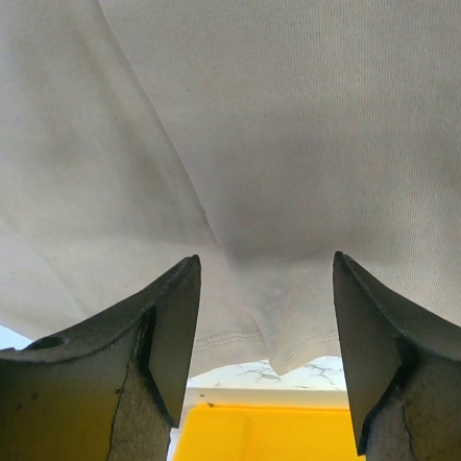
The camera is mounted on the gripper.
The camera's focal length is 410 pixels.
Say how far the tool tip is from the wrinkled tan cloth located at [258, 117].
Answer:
About 5.4 cm from the wrinkled tan cloth located at [258, 117].
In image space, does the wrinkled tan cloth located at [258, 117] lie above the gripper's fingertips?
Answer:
Yes.
